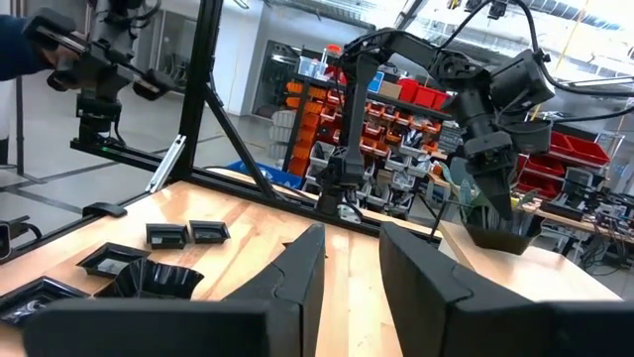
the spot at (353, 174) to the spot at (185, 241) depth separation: 22 cm
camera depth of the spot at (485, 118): 49 cm
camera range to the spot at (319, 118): 265 cm
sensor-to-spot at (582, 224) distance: 221 cm
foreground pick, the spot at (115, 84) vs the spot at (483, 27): the spot at (115, 84)
